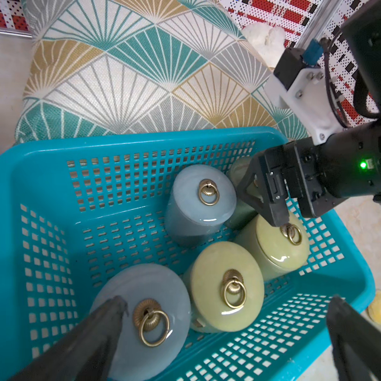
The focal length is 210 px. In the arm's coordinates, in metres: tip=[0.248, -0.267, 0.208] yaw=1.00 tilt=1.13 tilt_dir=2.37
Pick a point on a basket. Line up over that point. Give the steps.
Basket: at (129, 140)
Where the gripper would land: (172, 328)
Error right in the picture ~ -0.072 m
Error up in the picture ~ 0.160 m
Picture right, in the arm's axes = (cos(yaw), sin(yaw)) = (cos(1.00), sin(1.00)) = (0.540, 0.841)
Picture up, in the arm's axes = (-sin(yaw), cos(yaw)) = (-0.841, 0.540)
Move = error right * picture right + error up * picture up = -0.072 * (0.540, 0.841) + 0.160 * (-0.841, 0.540) = (-0.173, 0.026) m
Goal = tip + move = (0.248, -0.267) + (-0.173, 0.026) = (0.075, -0.241) m
Distance to move = sqrt((-0.173)**2 + 0.026**2) = 0.175 m
Lined up before the move (within 0.02 m)? 0.175 >= 0.02, so no
